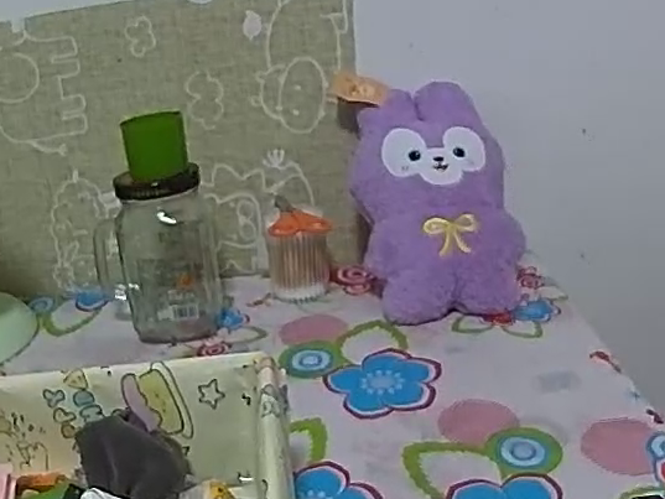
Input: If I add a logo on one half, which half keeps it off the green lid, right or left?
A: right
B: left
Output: A
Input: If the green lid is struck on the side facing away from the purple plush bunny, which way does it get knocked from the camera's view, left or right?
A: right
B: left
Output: A
